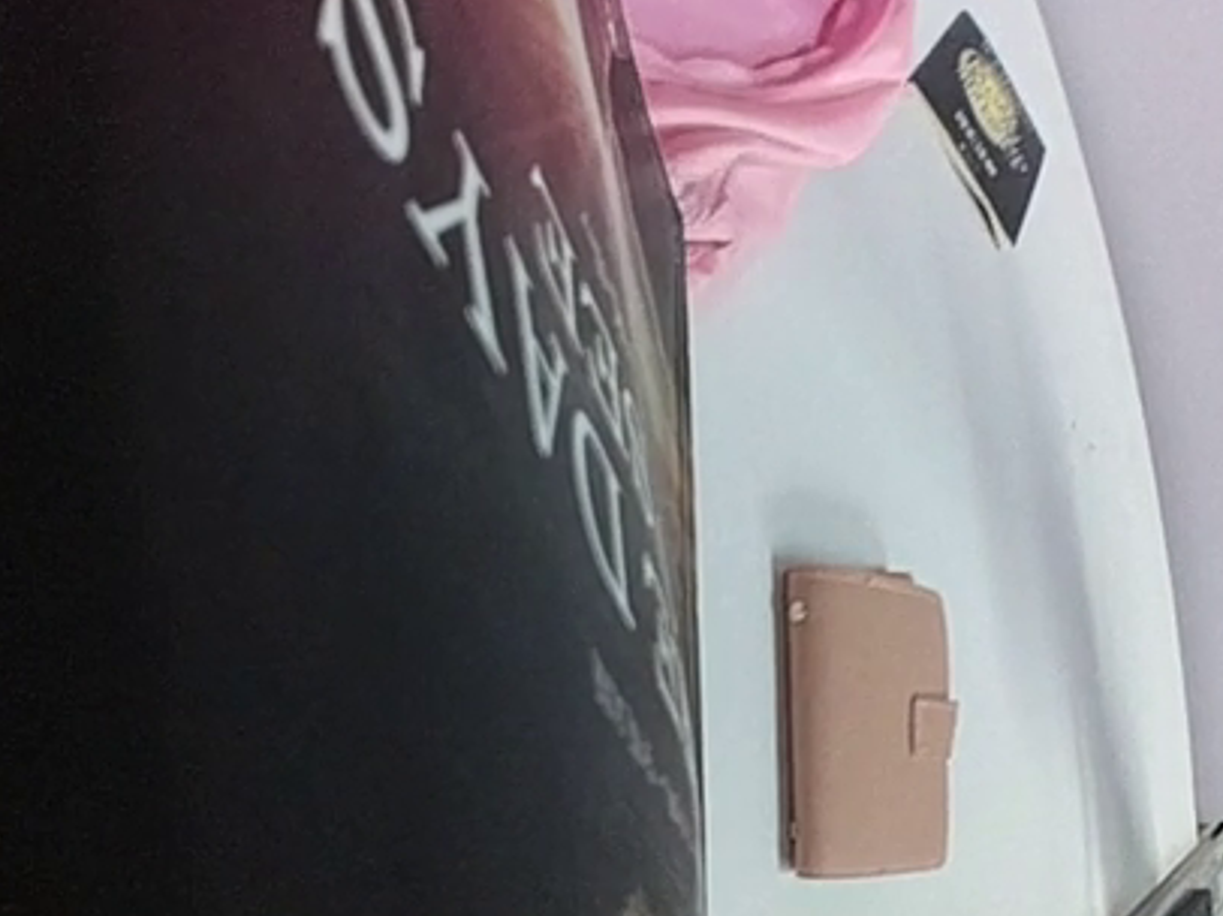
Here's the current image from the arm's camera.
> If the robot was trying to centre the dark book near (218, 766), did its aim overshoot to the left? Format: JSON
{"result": "no"}
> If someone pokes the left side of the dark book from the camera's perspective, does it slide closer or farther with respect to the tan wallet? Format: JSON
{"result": "closer"}
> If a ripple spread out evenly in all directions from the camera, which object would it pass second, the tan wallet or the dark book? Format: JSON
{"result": "the tan wallet"}
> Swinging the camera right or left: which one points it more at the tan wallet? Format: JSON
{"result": "right"}
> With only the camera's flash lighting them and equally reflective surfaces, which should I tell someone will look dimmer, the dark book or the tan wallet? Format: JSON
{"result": "the tan wallet"}
